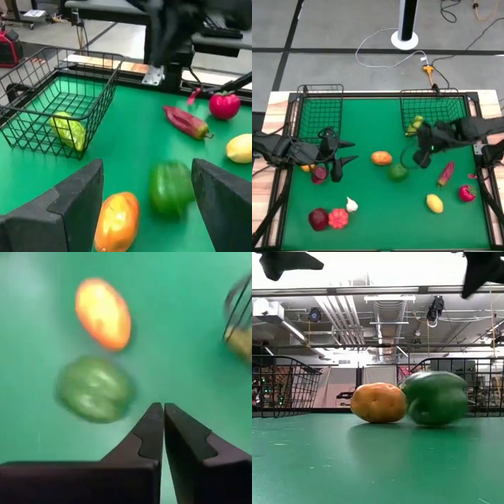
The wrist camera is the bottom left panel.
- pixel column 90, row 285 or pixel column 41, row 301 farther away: pixel column 41, row 301
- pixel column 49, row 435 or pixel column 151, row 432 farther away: pixel column 49, row 435
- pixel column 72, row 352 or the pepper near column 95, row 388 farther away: pixel column 72, row 352
